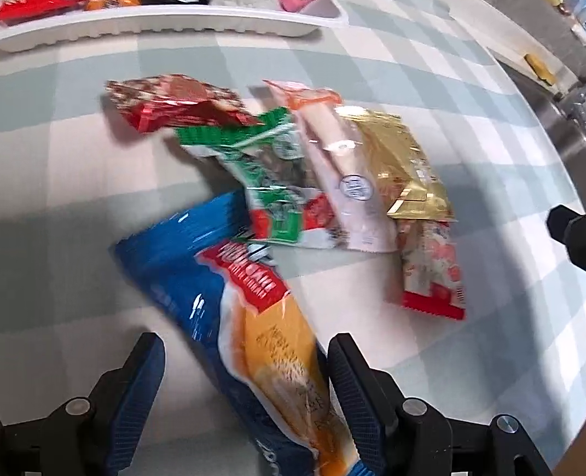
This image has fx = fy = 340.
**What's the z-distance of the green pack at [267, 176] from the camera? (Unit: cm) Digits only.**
16.8

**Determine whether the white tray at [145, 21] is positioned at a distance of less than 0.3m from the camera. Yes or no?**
Yes.

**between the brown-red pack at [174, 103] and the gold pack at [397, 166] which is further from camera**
gold pack

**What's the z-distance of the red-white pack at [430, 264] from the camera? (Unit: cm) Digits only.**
19.6

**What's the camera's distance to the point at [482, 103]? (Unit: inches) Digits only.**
14.8

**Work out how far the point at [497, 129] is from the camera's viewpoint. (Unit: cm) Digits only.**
36.4

